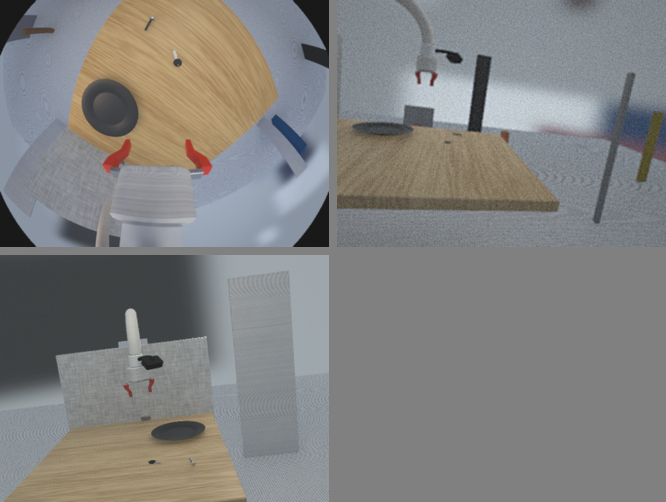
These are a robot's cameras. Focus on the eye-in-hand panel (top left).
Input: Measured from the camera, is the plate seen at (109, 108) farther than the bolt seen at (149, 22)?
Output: yes
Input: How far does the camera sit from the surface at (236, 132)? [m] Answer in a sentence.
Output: The distance from the camera to the surface at (236, 132) is 0.428 m.
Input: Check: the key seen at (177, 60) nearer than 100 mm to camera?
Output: no
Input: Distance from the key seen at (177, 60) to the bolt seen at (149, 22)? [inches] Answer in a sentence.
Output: As the crow flies, the bolt seen at (149, 22) to the key seen at (177, 60) is 5.4 in.
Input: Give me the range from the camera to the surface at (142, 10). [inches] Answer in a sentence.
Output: From the viewpoint of this photo, the surface at (142, 10) is 7.3 in away.
